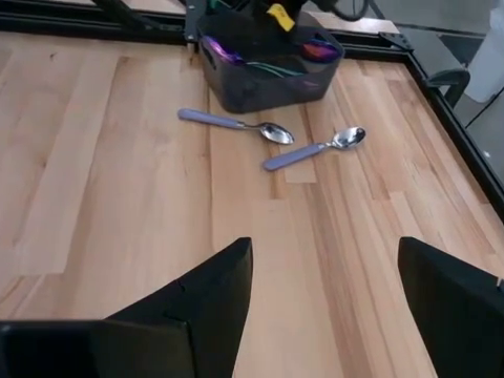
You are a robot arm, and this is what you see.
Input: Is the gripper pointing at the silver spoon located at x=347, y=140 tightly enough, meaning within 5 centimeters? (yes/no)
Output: no
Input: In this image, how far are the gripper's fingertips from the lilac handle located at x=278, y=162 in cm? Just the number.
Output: 35.4
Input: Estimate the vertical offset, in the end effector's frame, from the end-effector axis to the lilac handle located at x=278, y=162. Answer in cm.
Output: 6.9 down
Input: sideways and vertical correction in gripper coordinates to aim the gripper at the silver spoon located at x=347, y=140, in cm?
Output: 5.9 right, 5.2 down
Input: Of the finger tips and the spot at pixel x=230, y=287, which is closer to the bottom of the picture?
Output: the spot at pixel x=230, y=287
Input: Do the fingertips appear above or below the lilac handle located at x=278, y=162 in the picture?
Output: below
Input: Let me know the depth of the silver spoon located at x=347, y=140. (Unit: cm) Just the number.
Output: 50.9
